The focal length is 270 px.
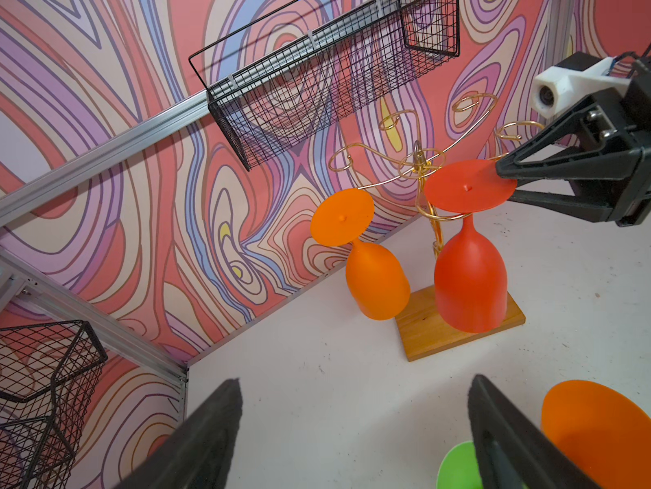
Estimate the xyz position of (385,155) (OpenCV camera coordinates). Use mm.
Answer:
(152, -206, 660)

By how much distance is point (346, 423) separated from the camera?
0.475 metres

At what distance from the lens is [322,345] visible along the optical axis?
0.597 metres

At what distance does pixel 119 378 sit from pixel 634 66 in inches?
33.89

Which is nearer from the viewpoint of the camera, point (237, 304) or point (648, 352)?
point (648, 352)

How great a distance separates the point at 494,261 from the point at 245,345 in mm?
603

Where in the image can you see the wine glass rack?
(421,159)

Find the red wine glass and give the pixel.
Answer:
(471, 279)

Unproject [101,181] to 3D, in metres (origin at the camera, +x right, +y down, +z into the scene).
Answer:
(-0.384, -0.101, 0.504)

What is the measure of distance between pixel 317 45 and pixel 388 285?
397mm

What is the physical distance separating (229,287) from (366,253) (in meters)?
0.459

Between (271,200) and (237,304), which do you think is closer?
(271,200)

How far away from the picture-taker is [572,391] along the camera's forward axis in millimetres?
255

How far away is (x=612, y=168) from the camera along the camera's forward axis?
0.170 meters

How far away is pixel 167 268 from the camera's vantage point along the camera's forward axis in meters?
0.618

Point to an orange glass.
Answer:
(374,279)

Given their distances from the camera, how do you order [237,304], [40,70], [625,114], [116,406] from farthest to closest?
1. [237,304]
2. [116,406]
3. [40,70]
4. [625,114]

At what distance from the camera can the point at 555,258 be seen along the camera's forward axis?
0.504 meters

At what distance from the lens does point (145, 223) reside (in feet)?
1.843

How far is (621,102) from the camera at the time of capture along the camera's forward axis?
174 millimetres
